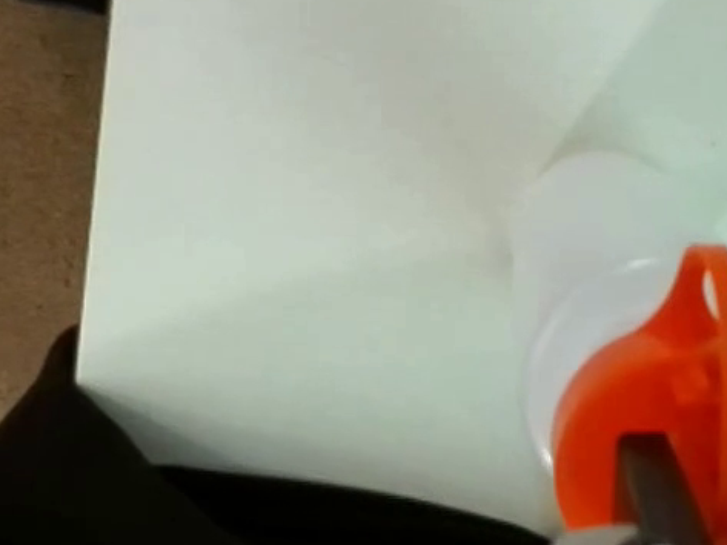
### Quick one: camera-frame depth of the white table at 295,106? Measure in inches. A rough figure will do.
14in

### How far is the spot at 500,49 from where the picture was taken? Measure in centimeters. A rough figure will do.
34cm

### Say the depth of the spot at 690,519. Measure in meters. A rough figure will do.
0.13m

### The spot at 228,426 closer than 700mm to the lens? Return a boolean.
True

